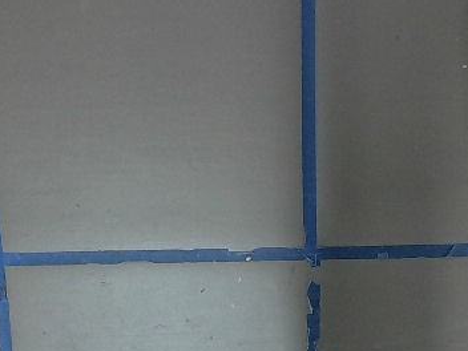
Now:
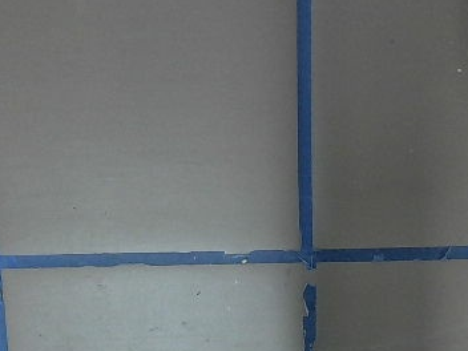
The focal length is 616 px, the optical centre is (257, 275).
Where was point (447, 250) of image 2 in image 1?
[452, 248]
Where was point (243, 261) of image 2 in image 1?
[247, 258]
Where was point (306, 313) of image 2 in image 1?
[310, 310]
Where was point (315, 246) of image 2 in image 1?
[319, 244]
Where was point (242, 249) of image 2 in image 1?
[246, 246]
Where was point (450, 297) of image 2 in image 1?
[454, 294]
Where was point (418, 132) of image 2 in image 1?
[422, 129]
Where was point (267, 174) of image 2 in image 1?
[271, 172]
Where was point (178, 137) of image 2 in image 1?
[182, 134]
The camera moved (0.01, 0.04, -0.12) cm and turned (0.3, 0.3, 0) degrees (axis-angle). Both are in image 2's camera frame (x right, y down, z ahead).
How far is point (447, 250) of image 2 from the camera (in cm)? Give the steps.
Match in image 1: (452, 248)
Lens distortion: small
With the camera's turn undone = (452, 248) rotated by (-0.3, -0.3, 0) degrees = (448, 251)
Disparity in x = 448 - 447 = 1 px, too small to triangulate
Depth by eye ≈ 46.1 cm
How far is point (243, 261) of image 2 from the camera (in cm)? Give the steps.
Match in image 1: (247, 258)
Lens distortion: small
With the camera's turn undone = (247, 258) rotated by (-0.3, -0.3, 0) degrees = (244, 261)
Disparity in x = 244 - 243 = 1 px, too small to triangulate
Depth by eye ≈ 46.5 cm
